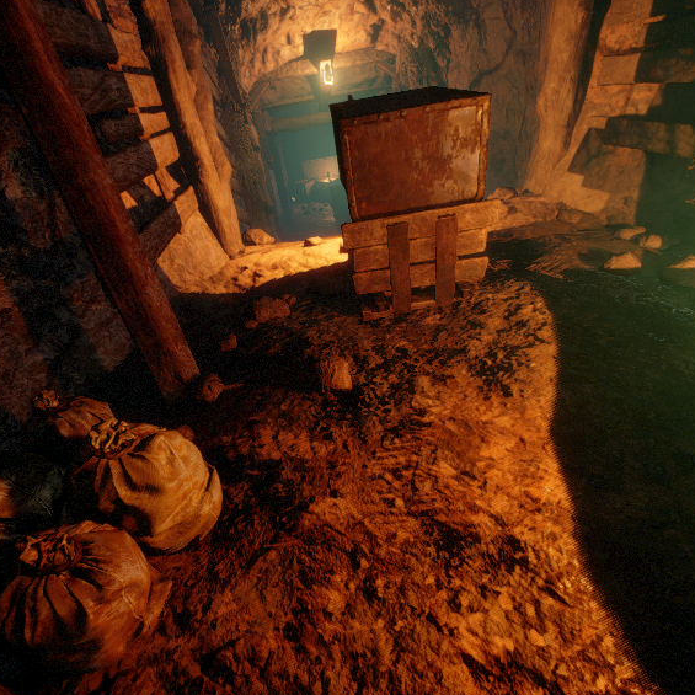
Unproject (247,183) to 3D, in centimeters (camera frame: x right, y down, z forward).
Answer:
(-194, -318, 759)

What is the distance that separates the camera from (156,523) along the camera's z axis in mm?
1596

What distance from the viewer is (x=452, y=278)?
3.24 metres

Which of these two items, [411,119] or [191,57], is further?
[191,57]

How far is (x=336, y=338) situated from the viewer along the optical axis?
3.11 meters

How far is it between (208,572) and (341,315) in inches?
89.8

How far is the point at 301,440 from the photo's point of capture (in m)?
2.32

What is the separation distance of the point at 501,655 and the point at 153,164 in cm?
403

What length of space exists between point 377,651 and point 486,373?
5.65 ft

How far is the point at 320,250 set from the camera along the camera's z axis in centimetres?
471

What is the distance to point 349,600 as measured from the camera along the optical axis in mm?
1652

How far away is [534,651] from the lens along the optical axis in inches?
57.8

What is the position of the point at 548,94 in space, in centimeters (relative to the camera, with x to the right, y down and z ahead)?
(223, -282, 443)

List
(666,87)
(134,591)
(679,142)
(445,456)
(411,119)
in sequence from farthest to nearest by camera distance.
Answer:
(666,87) > (679,142) > (411,119) > (445,456) > (134,591)

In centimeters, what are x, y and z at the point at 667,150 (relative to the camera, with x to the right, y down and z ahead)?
(281, -174, 354)

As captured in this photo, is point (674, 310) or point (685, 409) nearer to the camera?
point (685, 409)

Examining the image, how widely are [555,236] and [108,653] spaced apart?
490 centimetres

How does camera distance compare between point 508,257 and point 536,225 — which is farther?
point 536,225

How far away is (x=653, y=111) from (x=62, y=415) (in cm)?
545

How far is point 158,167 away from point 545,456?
3.79 metres

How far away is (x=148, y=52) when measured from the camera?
3.69 metres

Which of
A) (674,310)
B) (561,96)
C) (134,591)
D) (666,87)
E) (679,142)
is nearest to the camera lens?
(134,591)

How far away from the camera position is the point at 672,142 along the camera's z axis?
347cm
